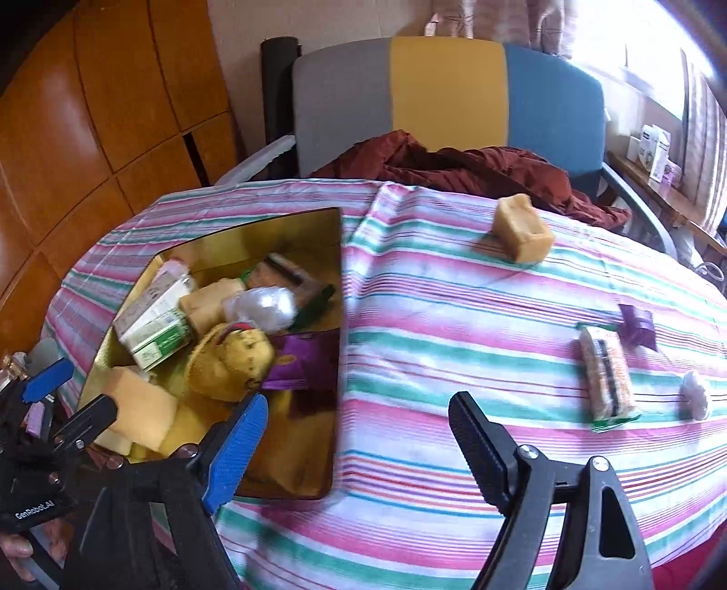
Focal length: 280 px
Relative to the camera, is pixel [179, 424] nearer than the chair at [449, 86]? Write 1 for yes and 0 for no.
1

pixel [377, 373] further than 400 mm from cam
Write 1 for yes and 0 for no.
0

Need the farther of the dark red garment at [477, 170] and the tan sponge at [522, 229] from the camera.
I'd go with the dark red garment.

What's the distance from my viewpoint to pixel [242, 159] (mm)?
Approximately 1240 mm.

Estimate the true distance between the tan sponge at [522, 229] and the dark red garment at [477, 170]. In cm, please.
~26.0 cm

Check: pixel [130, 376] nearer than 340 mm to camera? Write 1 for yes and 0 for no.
1

